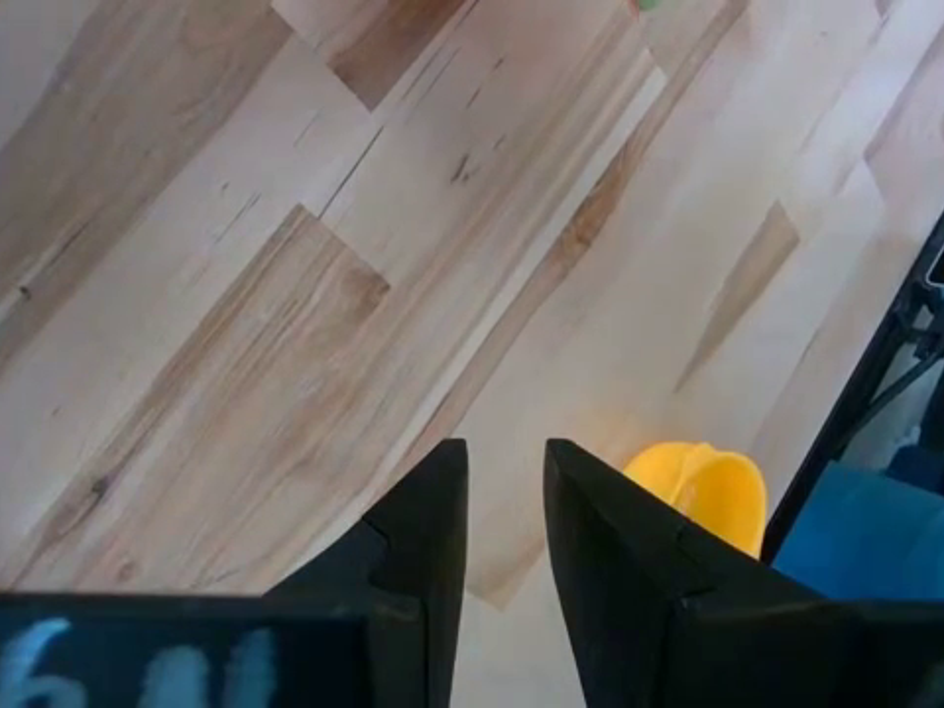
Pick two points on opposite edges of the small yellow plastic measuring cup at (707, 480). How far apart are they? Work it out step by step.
Actual span ≈ 6.2 cm
Endpoints: (653, 444), (766, 519)
Span in pixels = √((766 − 653)² + (519 − 444)²) = 136 px
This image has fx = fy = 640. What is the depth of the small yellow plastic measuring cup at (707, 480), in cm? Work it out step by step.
Distance from the camera = focal length × actual span / span in pixels = 640 × 6.2 / 136 = 29.2 cm
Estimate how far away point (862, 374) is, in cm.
39.1
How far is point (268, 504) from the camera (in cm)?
22.0
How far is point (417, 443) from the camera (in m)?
0.245
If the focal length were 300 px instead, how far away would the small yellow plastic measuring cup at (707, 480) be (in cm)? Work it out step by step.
Distance from the camera = focal length × actual span / span in pixels = 300 × 6.2 / 136 = 13.7 cm
